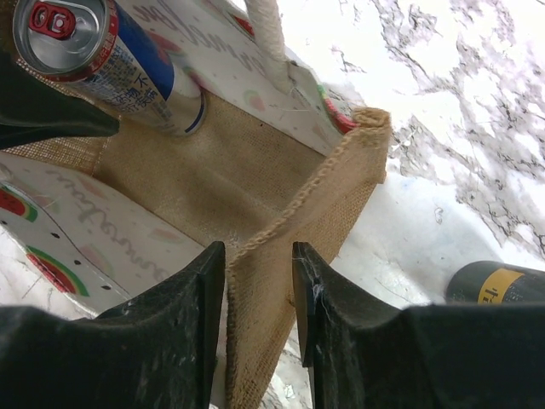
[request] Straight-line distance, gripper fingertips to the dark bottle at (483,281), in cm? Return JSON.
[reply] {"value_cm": 14.4}
